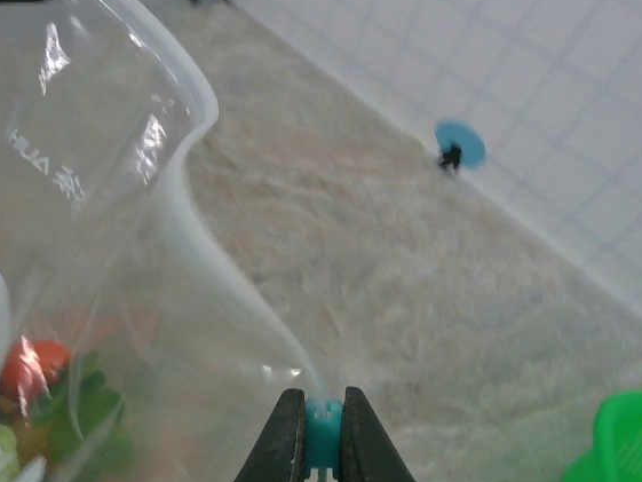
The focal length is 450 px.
Guess how far point (635, 173) is from the lens. Measure in centimetres. Digits only.
54.3
How far does the camera sit from point (475, 152)? Measure in centimetres. Digits only.
67.5
depth check: point (620, 17) vs point (462, 427), which is farther
point (620, 17)
Quick one: depth of point (296, 179)? Measure in centimetres. Digits only.
57.8
Can you tell how far point (389, 160) is from the camera? Measure in centimetres. Digits only.
65.7
Find the depth of point (616, 278). Measure in centimetres. Digits only.
60.8
what's the real distance point (616, 278) to point (635, 173)
Measure in centimetres. Digits only.
14.9
Taking depth into account, what's the distance between point (475, 152) and point (389, 160)? Measure in centimetres. Digits only.
13.3
